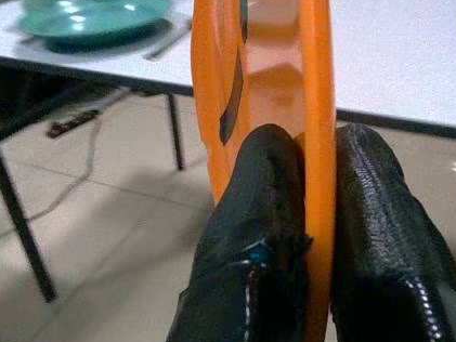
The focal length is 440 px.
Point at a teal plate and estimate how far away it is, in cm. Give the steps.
Pixel: (85, 23)
Edges: (20, 28), (167, 13)
Span in the image = √((167 − 20)² + (28 − 13)²) = 148 px
Physical span ≈ 20.9 cm
Depth = focal length × physical span ÷ span in the image = 440 × 20.9 ÷ 148 = 62.1 cm
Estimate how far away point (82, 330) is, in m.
0.924
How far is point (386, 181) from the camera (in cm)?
7.0
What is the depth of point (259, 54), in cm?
12.9
